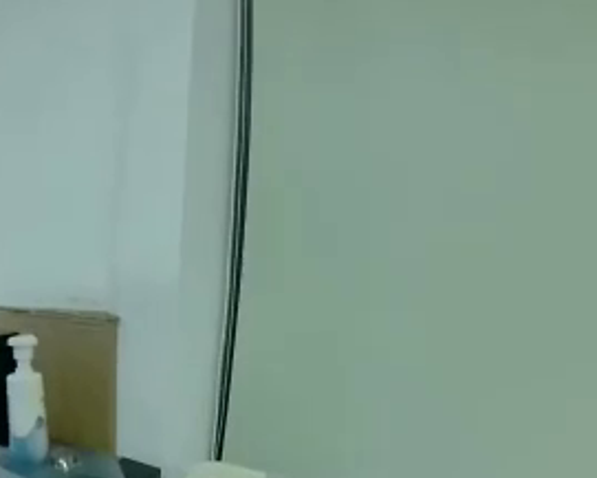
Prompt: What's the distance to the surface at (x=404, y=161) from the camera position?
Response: 64.4 centimeters

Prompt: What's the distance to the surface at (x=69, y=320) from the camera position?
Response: 40.1 centimeters

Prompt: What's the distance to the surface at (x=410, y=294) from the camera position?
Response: 60.0 centimeters

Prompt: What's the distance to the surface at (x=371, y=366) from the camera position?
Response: 57.7 centimeters

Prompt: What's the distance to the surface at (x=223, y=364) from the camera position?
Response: 58.2 centimeters

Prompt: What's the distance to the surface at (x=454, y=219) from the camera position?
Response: 62.1 centimeters

